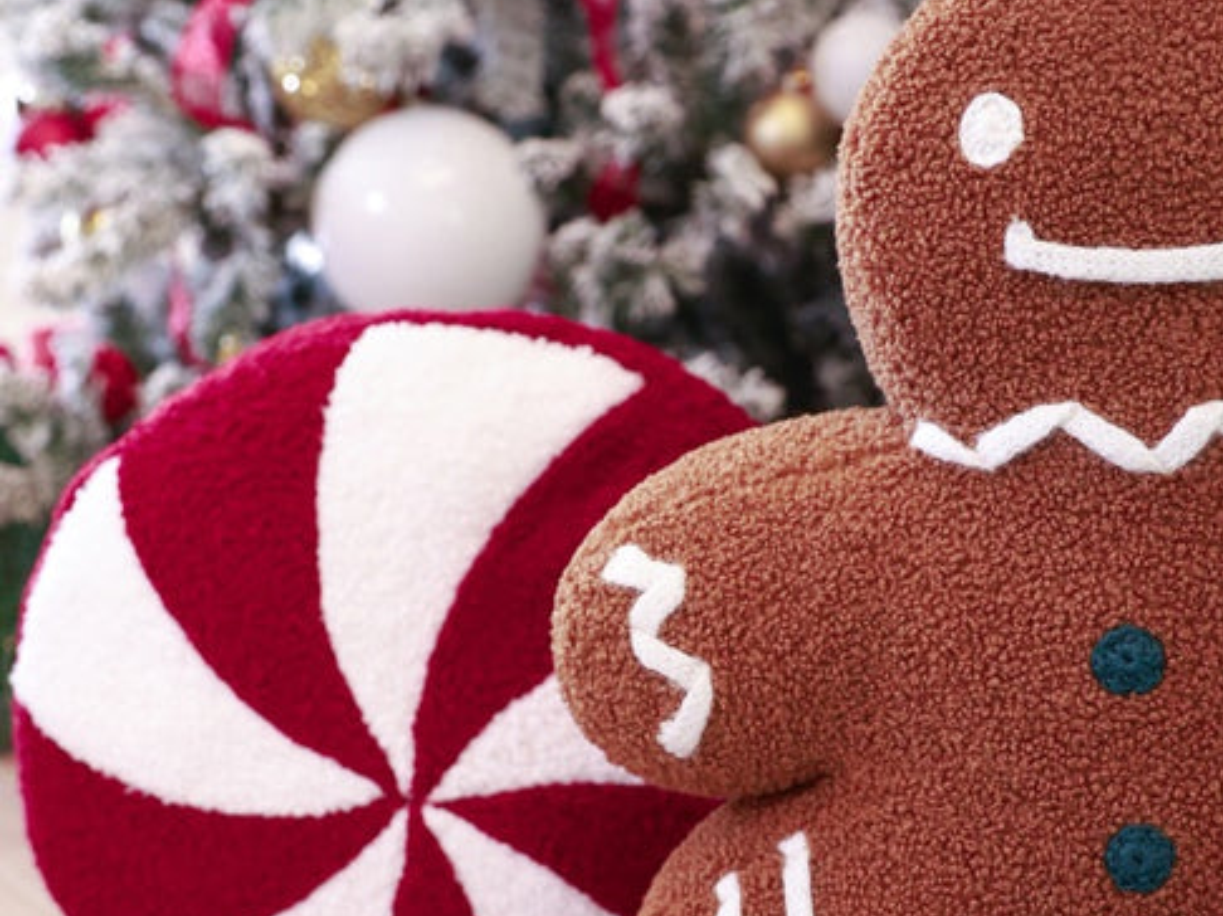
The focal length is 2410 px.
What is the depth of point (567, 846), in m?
0.774
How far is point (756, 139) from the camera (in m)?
1.101
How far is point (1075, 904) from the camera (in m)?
0.649
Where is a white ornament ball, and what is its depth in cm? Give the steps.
Location: (426, 215)
Opposite edges: (313, 197), (542, 230)
Apparent size = √((542 − 313)² + (230 − 197)²) = 231 px
Actual size ≈ 10.1 cm
Distance from the camera = focal length × actual size / apparent size = 2410 × 10.1 / 231 = 105.4 cm
